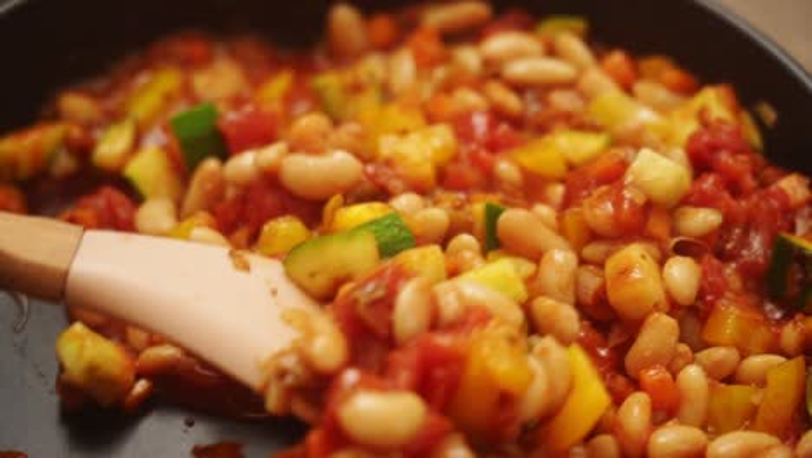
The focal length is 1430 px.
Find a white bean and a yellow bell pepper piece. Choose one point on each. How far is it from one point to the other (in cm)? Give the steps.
White bean: pixel (382, 417), depth ≈ 26.0 cm
Yellow bell pepper piece: pixel (490, 379), depth ≈ 27.4 cm
Difference in the image plane ≈ 2.1 cm
Depth difference = 27.4 - 26.0 = 1.4 cm
Total distance = sqrt(difference in the image plane^2 + depth difference^2) = sqrt(2.1^2 + 1.4^2) = 2.5 cm
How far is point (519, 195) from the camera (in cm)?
34.5
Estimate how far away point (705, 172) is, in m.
0.344
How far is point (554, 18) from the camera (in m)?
0.395
